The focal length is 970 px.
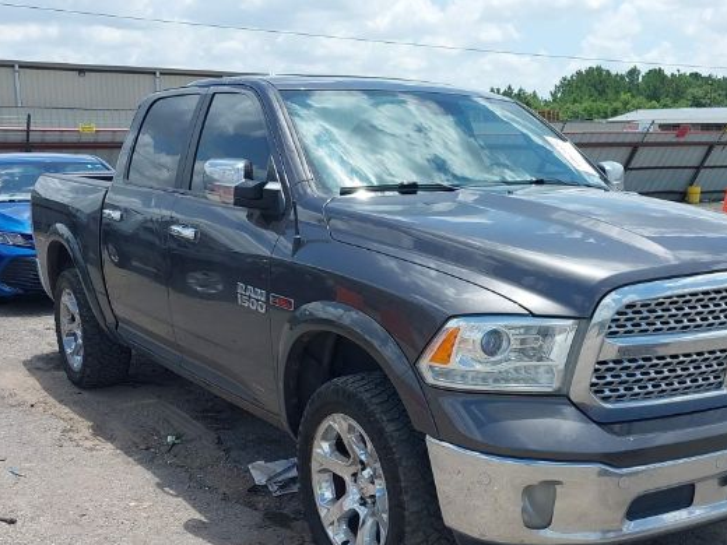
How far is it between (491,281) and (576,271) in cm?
30

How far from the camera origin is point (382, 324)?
11.6ft

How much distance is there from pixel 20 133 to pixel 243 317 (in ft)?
59.0

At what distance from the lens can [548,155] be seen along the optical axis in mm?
5057

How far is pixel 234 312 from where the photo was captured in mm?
4599

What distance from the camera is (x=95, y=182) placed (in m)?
6.58

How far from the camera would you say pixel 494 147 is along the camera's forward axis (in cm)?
489

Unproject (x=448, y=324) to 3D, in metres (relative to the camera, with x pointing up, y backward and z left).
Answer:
(-0.18, -3.26, -0.29)

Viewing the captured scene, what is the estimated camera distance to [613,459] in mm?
3058

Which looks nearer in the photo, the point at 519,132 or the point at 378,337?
the point at 378,337

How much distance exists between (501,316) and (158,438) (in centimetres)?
328

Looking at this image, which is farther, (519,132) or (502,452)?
(519,132)

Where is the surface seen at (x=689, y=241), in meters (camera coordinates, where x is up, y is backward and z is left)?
(0.12, -3.51, -1.21)

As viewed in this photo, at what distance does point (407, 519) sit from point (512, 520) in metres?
0.45

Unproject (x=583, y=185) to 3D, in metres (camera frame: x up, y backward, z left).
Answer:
(0.44, -4.84, -1.11)

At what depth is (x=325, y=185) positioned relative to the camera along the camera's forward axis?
4304mm

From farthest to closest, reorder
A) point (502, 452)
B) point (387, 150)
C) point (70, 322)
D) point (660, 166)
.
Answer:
point (660, 166), point (70, 322), point (387, 150), point (502, 452)

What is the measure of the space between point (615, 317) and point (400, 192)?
1427 mm

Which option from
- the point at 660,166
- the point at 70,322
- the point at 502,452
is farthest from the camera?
the point at 660,166

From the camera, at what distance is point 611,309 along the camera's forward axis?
3.13 metres

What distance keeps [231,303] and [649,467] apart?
2229mm

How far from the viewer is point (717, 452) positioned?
324cm

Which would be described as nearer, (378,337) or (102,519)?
(378,337)
